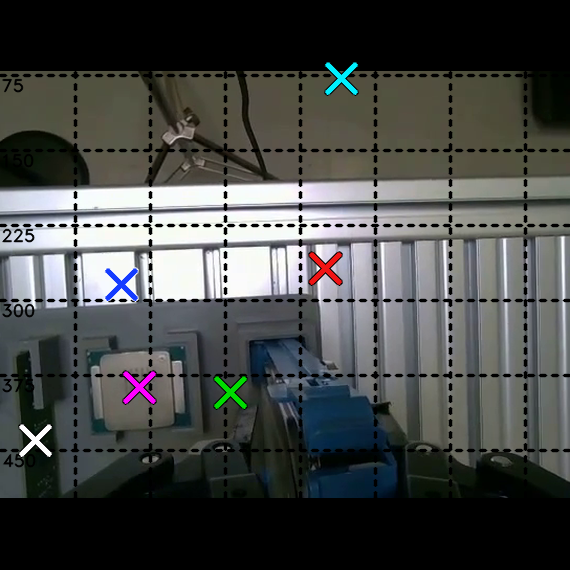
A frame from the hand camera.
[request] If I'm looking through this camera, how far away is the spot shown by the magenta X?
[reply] 21.8 centimeters, roughly.
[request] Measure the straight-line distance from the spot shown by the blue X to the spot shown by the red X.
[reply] approx 12.0 centimeters
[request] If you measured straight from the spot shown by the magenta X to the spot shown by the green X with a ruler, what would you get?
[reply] That's roughly 5.0 centimeters.
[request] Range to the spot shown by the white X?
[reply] Close to 20.8 centimeters.
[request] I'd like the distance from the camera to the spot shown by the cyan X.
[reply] Estimated at 108.6 centimeters.
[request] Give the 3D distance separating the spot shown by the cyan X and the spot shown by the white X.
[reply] Roughly 111.2 centimeters.
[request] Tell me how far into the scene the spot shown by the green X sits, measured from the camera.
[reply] About 23.6 centimeters.
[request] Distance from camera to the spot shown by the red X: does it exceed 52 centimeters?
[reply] No.
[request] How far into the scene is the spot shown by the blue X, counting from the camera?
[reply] 23.7 centimeters from the camera.
